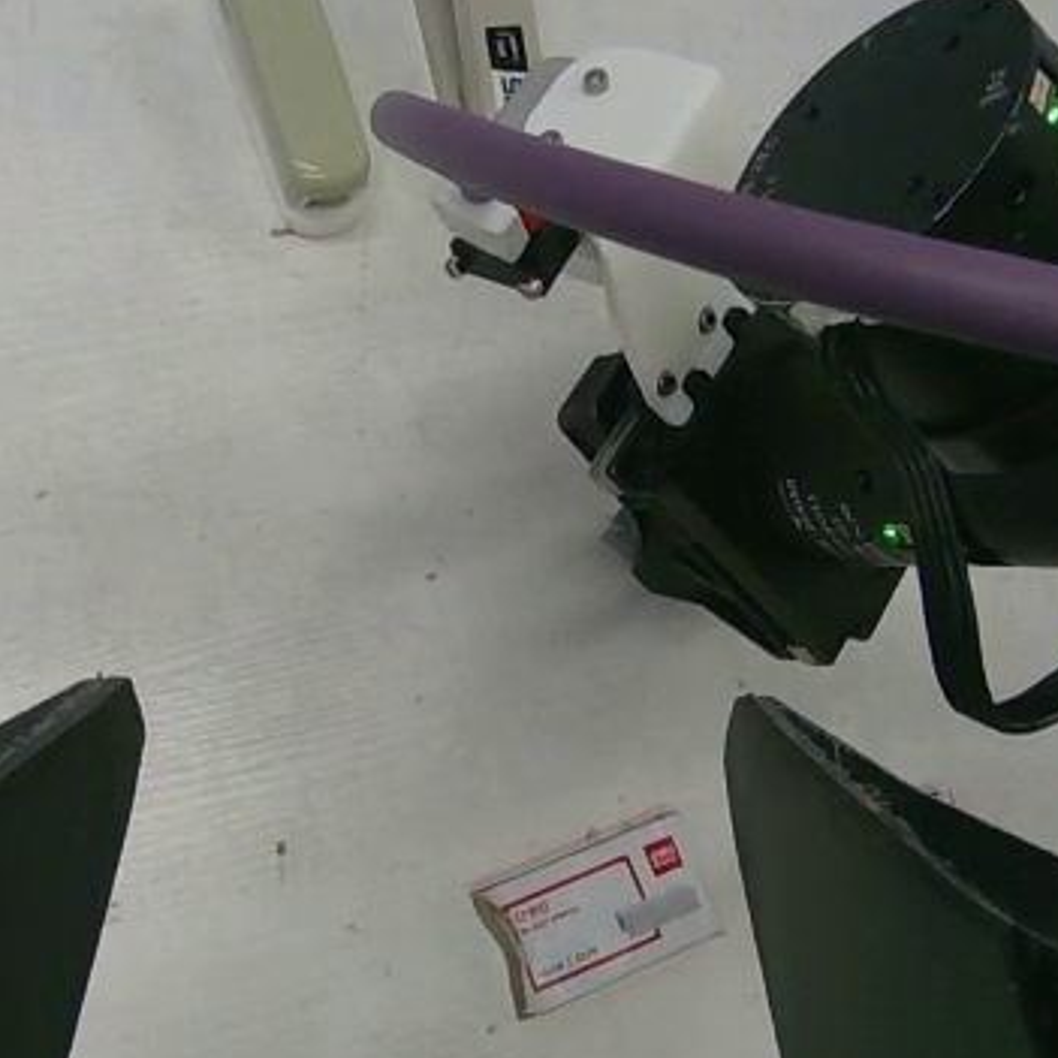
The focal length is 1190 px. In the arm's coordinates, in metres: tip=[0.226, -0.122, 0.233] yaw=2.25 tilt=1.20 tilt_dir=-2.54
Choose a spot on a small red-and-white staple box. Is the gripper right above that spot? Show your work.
Small red-and-white staple box: pixel (601, 905)
Where the gripper would land: (330, 852)
Error right in the picture ≈ 0.081 m
Error up in the picture ≈ -0.015 m
Picture right, in the arm's axes = (cos(yaw), sin(yaw)) = (cos(2.25), sin(2.25)) = (-0.628, 0.778)
Picture up, in the arm's axes = (-sin(yaw), cos(yaw)) = (-0.778, -0.628)
Move = error right × picture right + error up × picture up = 0.081 × (-0.628, 0.778) + (-0.015) × (-0.778, -0.628) = (-0.039, 0.072) m
New position = tip + move = (0.226, -0.122) + (-0.039, 0.072) = (0.187, -0.050) m
Distance to move = √((-0.039)² + 0.072²) = 0.082 m
Lined up (within 0.02 m)? 0.082 ≥ 0.02, so no
